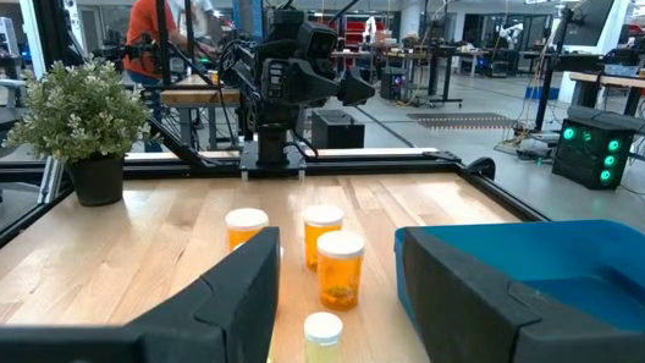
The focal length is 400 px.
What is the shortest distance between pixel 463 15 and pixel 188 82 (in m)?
3.700

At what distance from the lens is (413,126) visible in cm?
403.6

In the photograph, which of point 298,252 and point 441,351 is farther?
point 298,252

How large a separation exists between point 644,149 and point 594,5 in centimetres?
113.1

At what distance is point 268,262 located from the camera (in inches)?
3.37

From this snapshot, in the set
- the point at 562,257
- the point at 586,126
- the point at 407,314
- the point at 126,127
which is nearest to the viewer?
the point at 407,314

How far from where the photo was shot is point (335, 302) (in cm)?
39.0

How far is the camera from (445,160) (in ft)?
2.696

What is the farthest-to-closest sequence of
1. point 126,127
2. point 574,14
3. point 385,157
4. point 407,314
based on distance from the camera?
point 574,14 → point 385,157 → point 126,127 → point 407,314

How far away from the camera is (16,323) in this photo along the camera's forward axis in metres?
0.355

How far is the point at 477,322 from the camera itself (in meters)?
0.072

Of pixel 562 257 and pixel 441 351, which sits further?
pixel 562 257

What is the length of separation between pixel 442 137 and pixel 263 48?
3.248 metres

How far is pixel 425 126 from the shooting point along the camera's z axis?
4051 mm

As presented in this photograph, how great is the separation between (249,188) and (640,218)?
98.54 inches

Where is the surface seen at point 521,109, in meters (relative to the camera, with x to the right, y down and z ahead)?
(2.106, -0.766, 4.300)

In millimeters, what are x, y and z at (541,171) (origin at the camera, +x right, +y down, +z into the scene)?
(1640, -73, 3034)

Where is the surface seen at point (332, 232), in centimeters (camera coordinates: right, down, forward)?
(1.0, 5.1, 39.9)

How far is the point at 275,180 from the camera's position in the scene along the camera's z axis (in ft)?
2.451

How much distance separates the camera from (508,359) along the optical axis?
6.3 cm

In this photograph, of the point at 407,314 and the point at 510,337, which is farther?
the point at 407,314

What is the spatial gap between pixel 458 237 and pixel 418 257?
0.351 metres

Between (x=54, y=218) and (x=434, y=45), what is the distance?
462.7 cm
